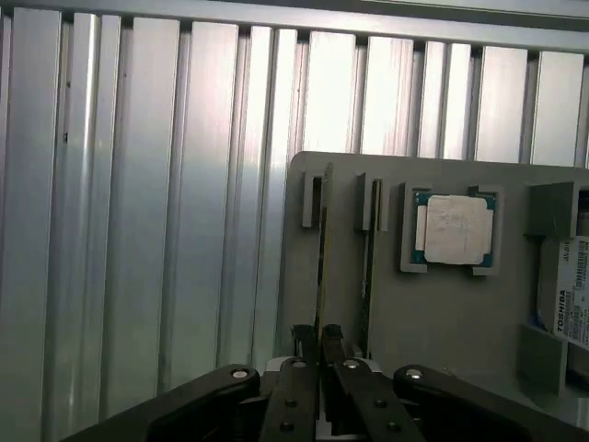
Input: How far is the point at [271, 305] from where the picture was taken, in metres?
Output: ~0.245 meters
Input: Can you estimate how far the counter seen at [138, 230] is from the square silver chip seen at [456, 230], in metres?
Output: ~0.207 meters
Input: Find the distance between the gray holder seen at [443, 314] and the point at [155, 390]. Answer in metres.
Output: ~0.201 meters
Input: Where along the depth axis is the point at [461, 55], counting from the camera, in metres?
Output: ~0.246 meters
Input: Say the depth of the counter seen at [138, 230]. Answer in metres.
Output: ~0.243 meters
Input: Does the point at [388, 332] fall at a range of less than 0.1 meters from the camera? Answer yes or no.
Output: no
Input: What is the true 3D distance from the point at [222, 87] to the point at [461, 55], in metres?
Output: ~0.165 meters
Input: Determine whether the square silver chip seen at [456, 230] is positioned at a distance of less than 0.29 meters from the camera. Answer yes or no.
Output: yes
